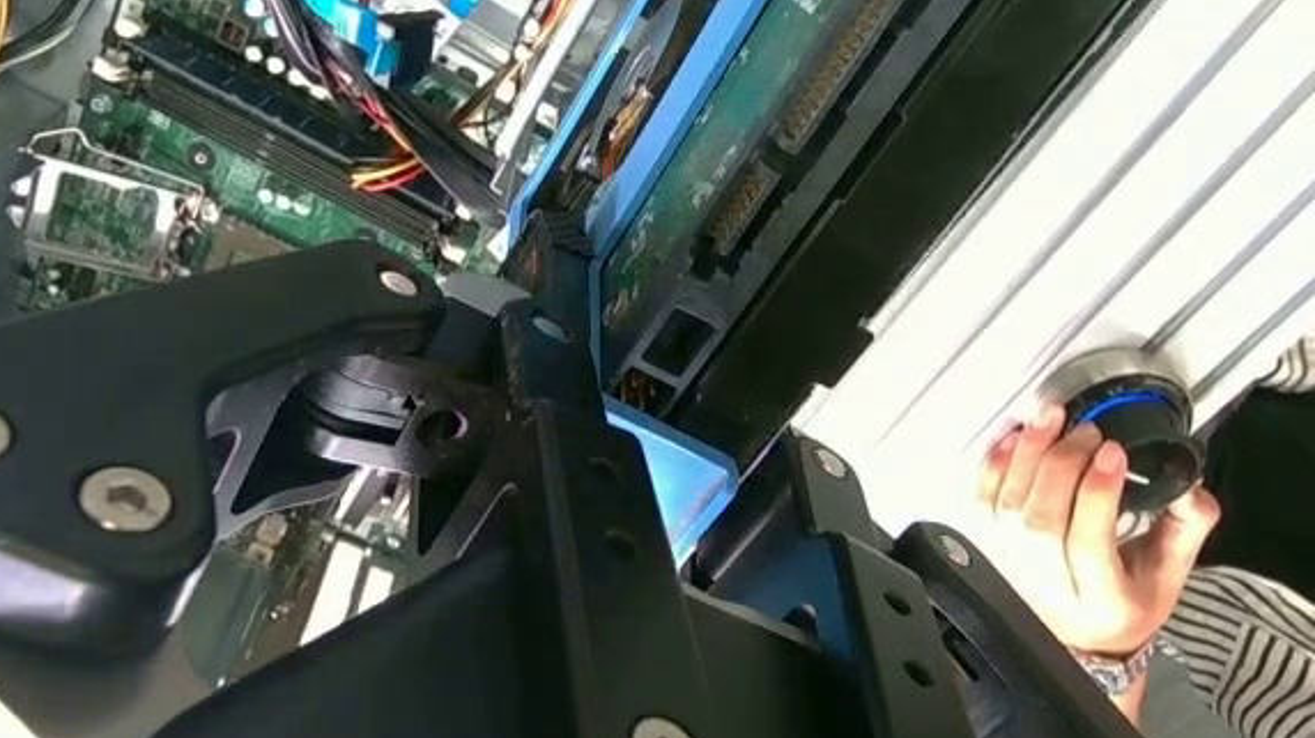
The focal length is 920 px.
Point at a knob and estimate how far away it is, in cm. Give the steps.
Location: (1127, 394)
Opposite edges: (1087, 354), (1185, 491)
Span in pixels = √((1185 - 1087)² + (491 - 354)²) = 168 px
Physical span ≈ 7.4 cm
Depth = focal length × physical span / span in pixels = 920 × 7.4 / 168 = 40.5 cm
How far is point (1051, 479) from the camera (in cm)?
41.9
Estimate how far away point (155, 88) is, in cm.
35.8
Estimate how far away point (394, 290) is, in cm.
10.8
